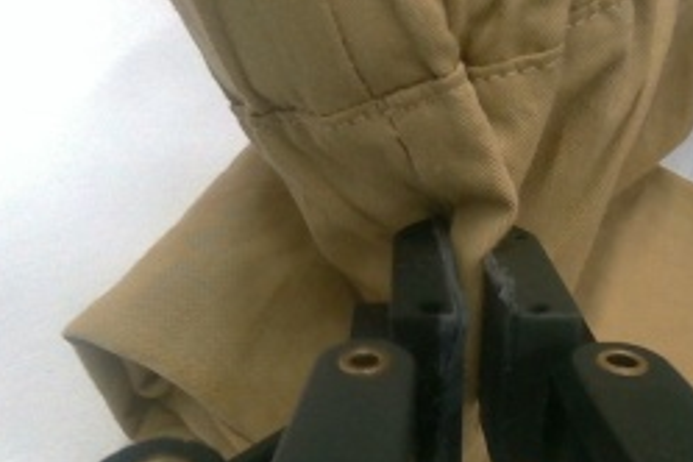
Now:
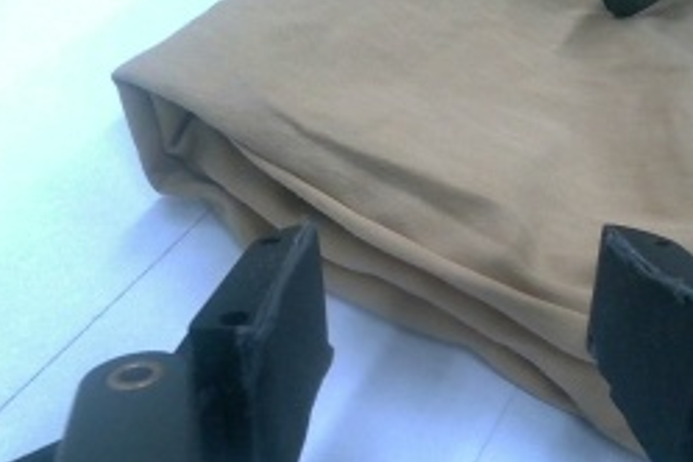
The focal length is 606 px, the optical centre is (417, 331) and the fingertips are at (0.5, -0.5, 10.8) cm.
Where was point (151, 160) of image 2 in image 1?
[122, 405]
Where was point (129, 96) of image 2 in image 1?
[87, 353]
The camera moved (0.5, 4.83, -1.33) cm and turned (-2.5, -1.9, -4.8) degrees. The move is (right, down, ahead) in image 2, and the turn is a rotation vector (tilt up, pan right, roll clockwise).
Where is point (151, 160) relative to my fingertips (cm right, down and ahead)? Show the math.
Same point in image 1: (122, 405)
Lens distortion: small
Without the rotation = (122, 405) rotated by (2.5, 1.9, 4.8) degrees = (143, 354)
Parallax in y = 354 - 160 = 194 px
Pixels from centre = 354 - 331 = 23 px
Depth = (focal length * move down - pixels from centre * move ahead) / parallax = (606 * 4.83 - 23 * (-1.33)) / 194 = (2926.98 - (-30.59)) / 194 = 2957.57 / 194 = 15.2 cm
Right of the camera = (x - centre x) * depth / focal length = (151 - 417) * 15.2 / 606 = -6.7 cm
Down from the camera = (y - centre y) * depth / focal length = (160 - 331) * 15.2 / 606 = -4.3 cm
Offset = (right, down, depth) - fingertips = (-6.7, -4.3, 15.2) - (0.5, -0.5, 10.8) = (-7.2, -3.8, 4.4) cm
Would closing now pinch that exact spot? no
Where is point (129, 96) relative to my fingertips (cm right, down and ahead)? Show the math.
Same point in image 1: (87, 353)
Lens distortion: small
Without the rotation = (87, 353) rotated by (2.5, 1.9, 4.8) degrees = (113, 300)
Parallax in y = 300 - 96 = 204 px
Pixels from centre = 300 - 331 = -31 px
Depth = (focal length * move down - pixels from centre * move ahead) / parallax = (606 * 4.83 - (-31) * (-1.33)) / 204 = (2926.98 - 41.23) / 204 = 2885.75 / 204 = 14.1 cm
Right of the camera = (x - centre x) * depth / focal length = (129 - 417) * 14.1 / 606 = -6.7 cm
Down from the camera = (y - centre y) * depth / focal length = (96 - 331) * 14.1 / 606 = -5.5 cm
Offset = (right, down, depth) - fingertips = (-6.7, -5.5, 14.1) - (0.5, -0.5, 10.8) = (-7.2, -5.0, 3.3) cm
Would closing now pinch that exact spot? no
